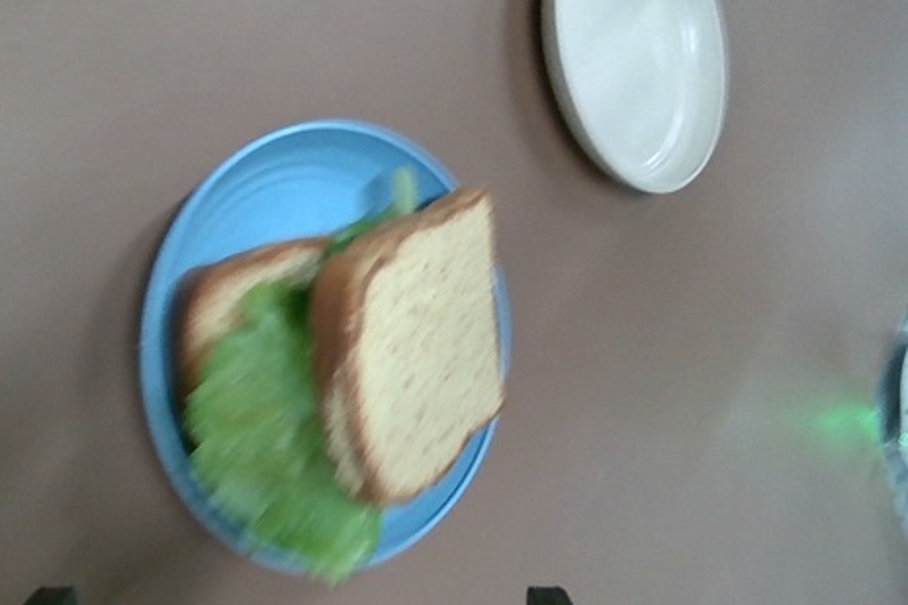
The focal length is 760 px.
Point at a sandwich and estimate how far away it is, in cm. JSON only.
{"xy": [406, 347], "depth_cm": 30.0}
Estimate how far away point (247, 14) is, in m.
0.349
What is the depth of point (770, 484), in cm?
66.1
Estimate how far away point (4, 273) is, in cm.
28.1
